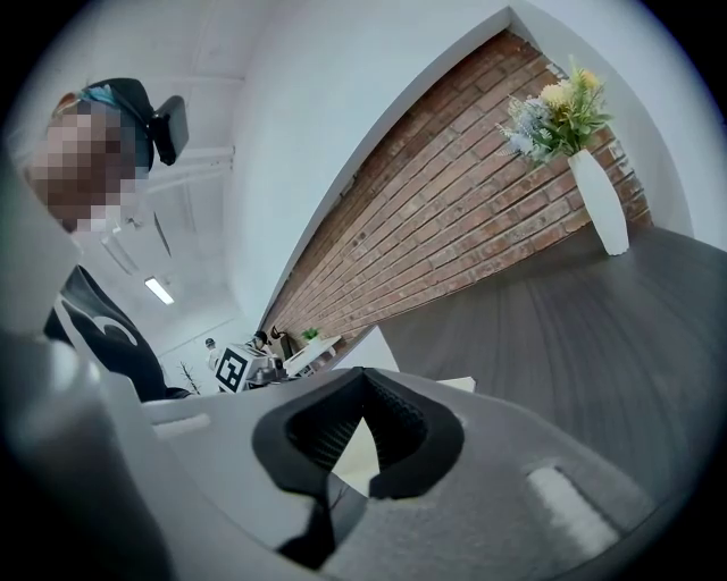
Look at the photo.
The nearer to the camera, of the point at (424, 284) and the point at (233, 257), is the point at (424, 284).
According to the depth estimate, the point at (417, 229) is 65 centimeters from the camera.
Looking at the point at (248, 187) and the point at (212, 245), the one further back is the point at (212, 245).
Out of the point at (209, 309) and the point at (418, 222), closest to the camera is the point at (418, 222).
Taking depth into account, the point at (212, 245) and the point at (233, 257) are 74 centimeters apart.
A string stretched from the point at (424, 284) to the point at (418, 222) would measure 26 centimeters.
